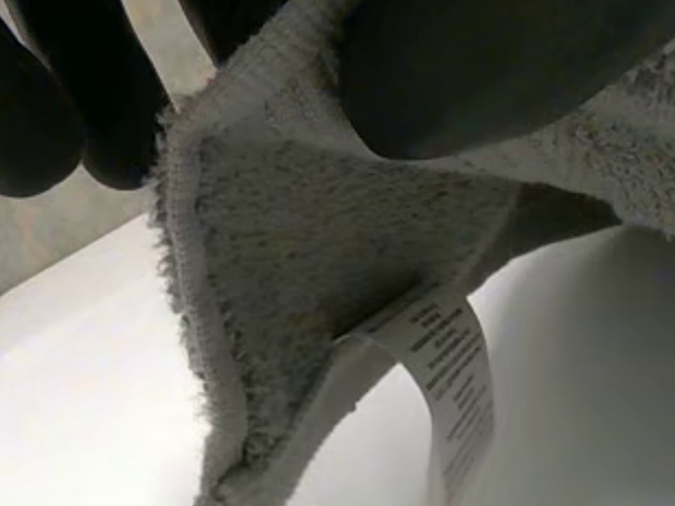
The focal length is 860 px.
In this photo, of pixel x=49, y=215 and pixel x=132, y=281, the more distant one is pixel x=49, y=215.
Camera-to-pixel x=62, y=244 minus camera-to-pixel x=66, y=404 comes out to 10.0 inches.
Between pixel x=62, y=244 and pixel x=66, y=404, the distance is 11.1 inches.
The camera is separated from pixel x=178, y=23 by 25.4 inches.
